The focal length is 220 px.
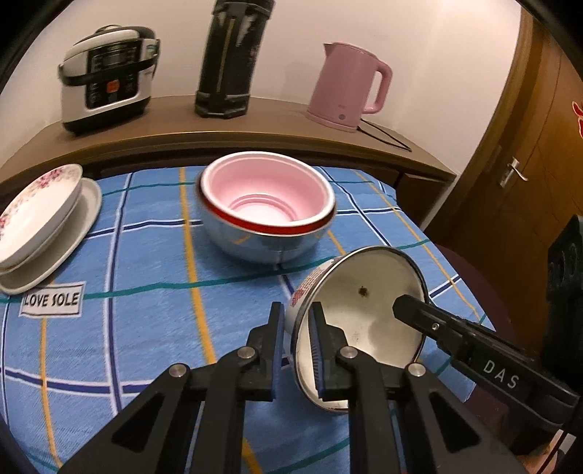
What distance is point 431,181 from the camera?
61.0cm

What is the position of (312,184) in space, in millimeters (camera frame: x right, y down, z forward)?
(19, -68, 220)

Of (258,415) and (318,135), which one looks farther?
(318,135)

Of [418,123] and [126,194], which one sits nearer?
[126,194]

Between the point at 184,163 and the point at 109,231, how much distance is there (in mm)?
179

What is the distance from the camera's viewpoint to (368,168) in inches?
18.95

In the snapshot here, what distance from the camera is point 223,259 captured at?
19.8 cm

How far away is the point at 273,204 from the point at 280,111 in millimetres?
379

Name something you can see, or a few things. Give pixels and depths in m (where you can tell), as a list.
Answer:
- plain white plate [61, 248]
- pink bowl [265, 193]: 0.241 m
- wooden counter [254, 123]: 0.358 m
- floral plate [36, 211]
- steel bowl [251, 244]: 0.153 m
- blue checked tablecloth [145, 255]: 0.173 m

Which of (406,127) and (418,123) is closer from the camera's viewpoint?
(418,123)

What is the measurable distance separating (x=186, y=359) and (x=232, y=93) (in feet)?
1.355

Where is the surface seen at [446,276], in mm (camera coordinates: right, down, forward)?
(224, 37, 270)

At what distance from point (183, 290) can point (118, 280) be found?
6.3cm

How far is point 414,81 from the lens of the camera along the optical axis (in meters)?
0.689

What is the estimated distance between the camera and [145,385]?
105mm

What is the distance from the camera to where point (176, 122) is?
302 millimetres

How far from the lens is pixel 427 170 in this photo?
22.55 inches

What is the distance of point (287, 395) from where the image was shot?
0.131 m
